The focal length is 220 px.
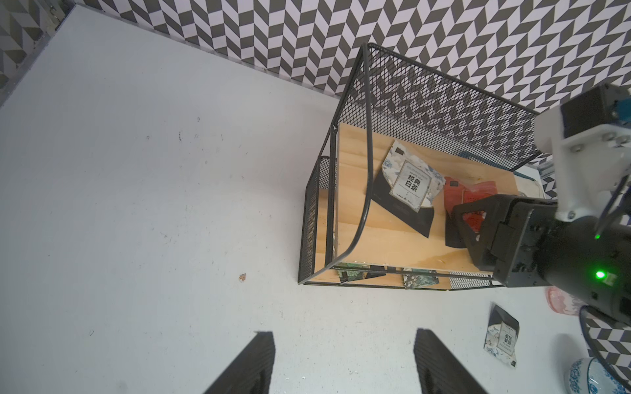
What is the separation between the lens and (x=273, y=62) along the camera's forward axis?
0.45 metres

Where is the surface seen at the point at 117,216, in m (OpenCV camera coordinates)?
(-0.285, 0.011, 0.296)

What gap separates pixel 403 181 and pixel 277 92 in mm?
327

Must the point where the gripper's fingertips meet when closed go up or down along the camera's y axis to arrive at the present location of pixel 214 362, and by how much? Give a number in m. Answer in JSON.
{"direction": "down", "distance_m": 0.137}

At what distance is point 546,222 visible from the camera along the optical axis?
17.1 cm

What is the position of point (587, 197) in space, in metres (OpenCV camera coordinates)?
(0.192, -0.007, 0.163)

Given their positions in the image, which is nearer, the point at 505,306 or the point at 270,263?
the point at 270,263

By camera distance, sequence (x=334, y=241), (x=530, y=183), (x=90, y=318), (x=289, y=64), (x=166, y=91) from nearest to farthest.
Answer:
(x=334, y=241) < (x=90, y=318) < (x=166, y=91) < (x=289, y=64) < (x=530, y=183)

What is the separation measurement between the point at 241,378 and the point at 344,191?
192 mm

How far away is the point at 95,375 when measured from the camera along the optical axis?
24.6cm

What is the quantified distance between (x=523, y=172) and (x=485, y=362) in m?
0.53

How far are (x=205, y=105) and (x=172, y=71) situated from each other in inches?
3.08

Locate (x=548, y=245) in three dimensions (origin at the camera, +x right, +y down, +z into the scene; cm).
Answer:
(16.9, 2.7, 17.0)

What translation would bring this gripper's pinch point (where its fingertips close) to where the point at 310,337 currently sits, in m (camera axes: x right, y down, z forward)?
(-0.028, 0.132, 0.235)

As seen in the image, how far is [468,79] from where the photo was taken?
47.1 centimetres

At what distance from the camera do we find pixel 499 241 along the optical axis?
19.0 centimetres

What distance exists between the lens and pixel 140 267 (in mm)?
288

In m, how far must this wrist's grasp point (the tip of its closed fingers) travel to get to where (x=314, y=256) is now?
0.18

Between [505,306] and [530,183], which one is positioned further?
[530,183]

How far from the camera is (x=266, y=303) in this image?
32.4cm

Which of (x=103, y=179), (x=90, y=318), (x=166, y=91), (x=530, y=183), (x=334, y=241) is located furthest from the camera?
(x=530, y=183)

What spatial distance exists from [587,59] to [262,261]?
69.6cm

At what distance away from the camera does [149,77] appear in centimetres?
36.8

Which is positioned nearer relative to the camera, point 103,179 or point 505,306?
point 103,179

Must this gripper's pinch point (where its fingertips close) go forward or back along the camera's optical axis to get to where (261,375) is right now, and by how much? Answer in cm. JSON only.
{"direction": "back", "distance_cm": 1.8}

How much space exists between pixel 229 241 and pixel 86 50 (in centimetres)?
36.6

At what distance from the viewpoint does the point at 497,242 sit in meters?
0.19
